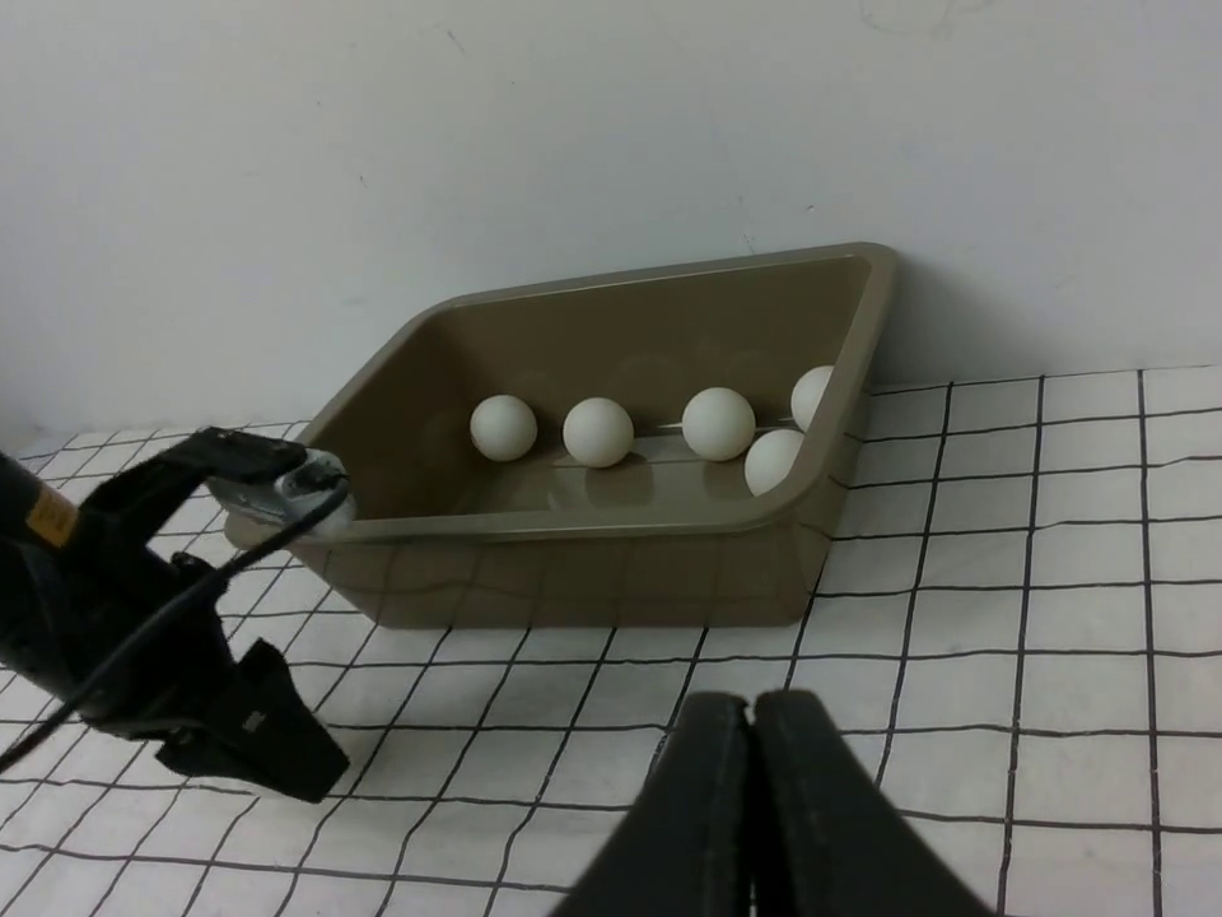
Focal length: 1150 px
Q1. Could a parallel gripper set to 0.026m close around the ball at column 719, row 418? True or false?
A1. false

